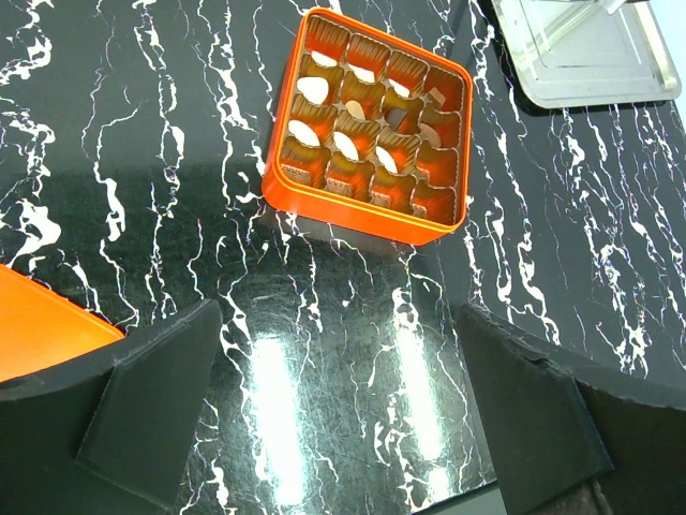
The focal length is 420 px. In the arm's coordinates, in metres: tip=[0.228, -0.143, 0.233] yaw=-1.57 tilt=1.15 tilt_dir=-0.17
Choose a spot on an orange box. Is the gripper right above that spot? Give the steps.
Orange box: at (397, 99)
Going straight down, the gripper lands at: (246, 346)
Offset right in the picture ≈ 0.125 m
Offset up in the picture ≈ 0.245 m
Picture right, in the arm's axes = (cos(yaw), sin(yaw)) = (cos(-1.57), sin(-1.57)) = (0.001, -1.000)
Picture up, in the arm's axes = (-sin(yaw), cos(yaw)) = (1.000, 0.001)
Move = offset right × picture right + offset up × picture up = 0.125 × (0.001, -1.000) + 0.245 × (1.000, 0.001) = (0.245, -0.125) m
New position = tip + move = (0.228, -0.143) + (0.245, -0.125) = (0.473, -0.268) m
Distance to move = √(0.245² + (-0.125)²) = 0.275 m
Lined up (within 0.02 m)? 0.275 ≥ 0.02, so no
